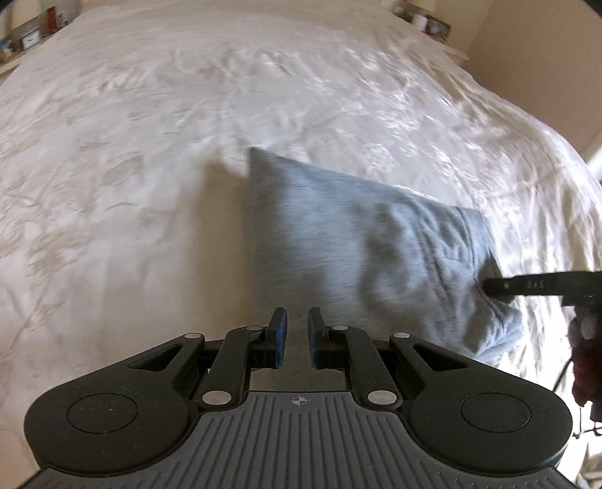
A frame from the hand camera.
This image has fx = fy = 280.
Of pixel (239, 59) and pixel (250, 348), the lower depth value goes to pixel (250, 348).
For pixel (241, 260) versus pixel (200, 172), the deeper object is pixel (200, 172).
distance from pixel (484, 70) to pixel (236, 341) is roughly 246 centimeters
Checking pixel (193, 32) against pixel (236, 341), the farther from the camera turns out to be pixel (193, 32).
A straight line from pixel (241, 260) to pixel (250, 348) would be 15 centimeters long.
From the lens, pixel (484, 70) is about 146 centimeters away.
